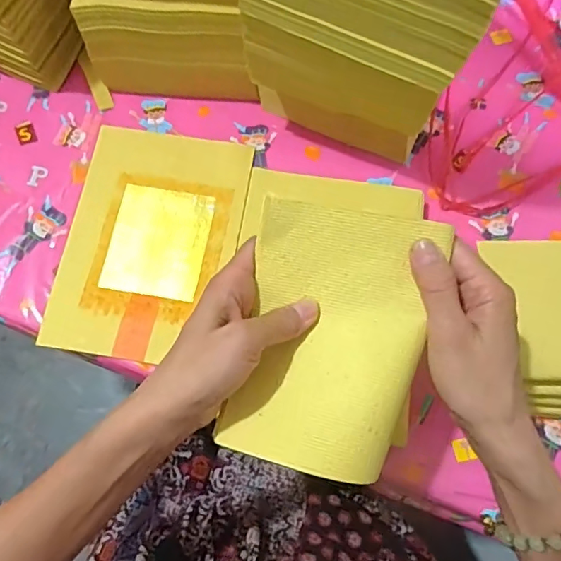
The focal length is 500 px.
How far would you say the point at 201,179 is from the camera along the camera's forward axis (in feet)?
1.625

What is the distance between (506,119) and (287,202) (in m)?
0.330

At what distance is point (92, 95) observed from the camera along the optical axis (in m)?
0.521

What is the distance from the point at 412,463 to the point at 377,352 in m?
0.174

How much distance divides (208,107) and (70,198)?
16.8cm

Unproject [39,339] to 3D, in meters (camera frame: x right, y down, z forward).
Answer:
(-0.213, 0.052, 0.443)

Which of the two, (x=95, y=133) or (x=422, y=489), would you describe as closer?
(x=422, y=489)

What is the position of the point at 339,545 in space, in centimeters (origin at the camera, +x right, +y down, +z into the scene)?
(5.3, 23.7, 44.6)

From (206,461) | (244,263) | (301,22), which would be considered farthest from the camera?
(206,461)

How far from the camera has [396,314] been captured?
301mm

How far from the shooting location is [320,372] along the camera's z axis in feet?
1.003

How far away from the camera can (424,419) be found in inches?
16.76

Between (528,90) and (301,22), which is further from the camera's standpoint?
(528,90)

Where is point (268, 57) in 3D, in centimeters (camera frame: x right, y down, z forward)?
(-0.9, -17.9, 40.1)

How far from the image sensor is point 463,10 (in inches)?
11.75

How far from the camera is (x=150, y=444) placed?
284 mm

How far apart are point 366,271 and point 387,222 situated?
3.2 cm

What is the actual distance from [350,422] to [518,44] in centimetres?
47.0

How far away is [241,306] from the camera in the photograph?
30.7 centimetres

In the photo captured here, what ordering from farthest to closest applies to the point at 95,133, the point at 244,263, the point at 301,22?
the point at 95,133 > the point at 301,22 > the point at 244,263

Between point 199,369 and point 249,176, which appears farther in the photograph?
point 249,176

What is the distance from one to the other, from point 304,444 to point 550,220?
0.341m

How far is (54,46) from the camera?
0.501m
